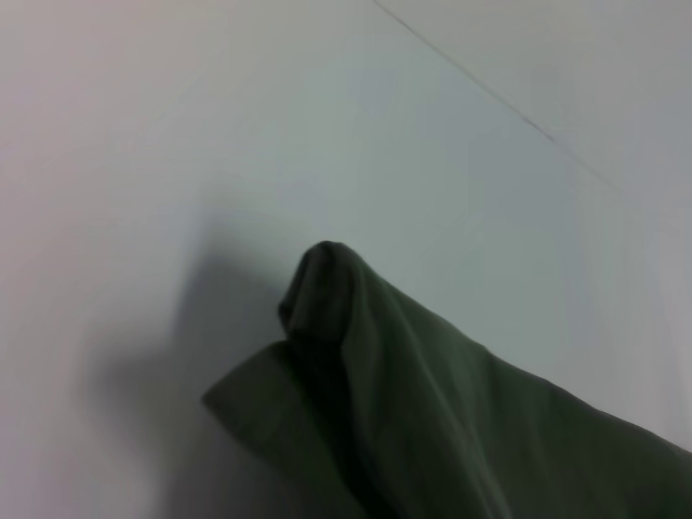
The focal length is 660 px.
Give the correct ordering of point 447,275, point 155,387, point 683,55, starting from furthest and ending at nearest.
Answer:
point 683,55, point 447,275, point 155,387

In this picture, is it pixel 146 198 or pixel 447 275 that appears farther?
pixel 447 275

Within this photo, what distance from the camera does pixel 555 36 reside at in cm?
58.3

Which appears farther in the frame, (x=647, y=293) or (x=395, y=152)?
(x=647, y=293)

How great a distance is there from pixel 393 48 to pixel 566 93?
0.765 feet

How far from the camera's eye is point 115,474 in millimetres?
207

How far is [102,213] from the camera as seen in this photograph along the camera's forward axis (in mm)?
229

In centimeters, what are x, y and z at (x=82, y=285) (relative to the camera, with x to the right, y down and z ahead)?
(-8.4, 0.7, 21.7)

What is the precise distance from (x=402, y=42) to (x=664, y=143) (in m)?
0.445

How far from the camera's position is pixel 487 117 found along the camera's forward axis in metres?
0.449

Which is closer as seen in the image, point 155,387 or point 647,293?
point 155,387

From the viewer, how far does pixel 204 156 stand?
0.268 m

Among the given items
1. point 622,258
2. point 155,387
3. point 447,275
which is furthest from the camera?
point 622,258

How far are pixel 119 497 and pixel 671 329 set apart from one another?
0.509m

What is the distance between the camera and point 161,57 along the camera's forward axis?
0.267 m

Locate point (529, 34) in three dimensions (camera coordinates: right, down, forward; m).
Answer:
(0.156, -0.188, 0.543)

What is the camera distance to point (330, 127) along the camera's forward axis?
1.080 ft

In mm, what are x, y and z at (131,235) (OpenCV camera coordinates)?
(-73, -10, 234)

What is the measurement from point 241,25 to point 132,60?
0.221ft

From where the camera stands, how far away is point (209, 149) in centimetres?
27.0

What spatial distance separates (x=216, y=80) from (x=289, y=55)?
0.053 metres

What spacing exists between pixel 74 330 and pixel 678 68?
2.858ft

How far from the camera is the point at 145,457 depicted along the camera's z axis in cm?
21.5
